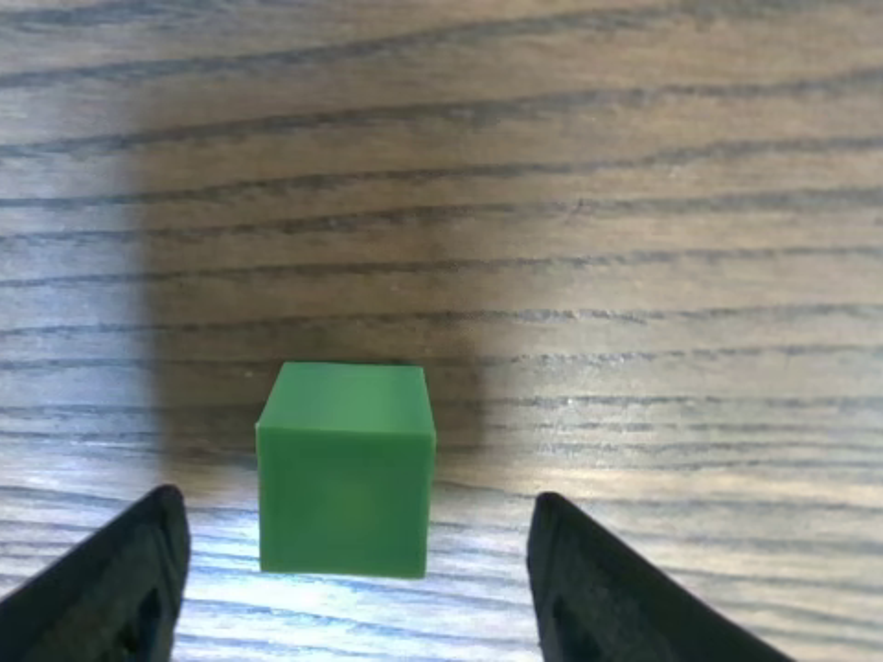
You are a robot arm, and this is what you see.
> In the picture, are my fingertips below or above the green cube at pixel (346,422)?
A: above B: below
B
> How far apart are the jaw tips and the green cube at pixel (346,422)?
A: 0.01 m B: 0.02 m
B
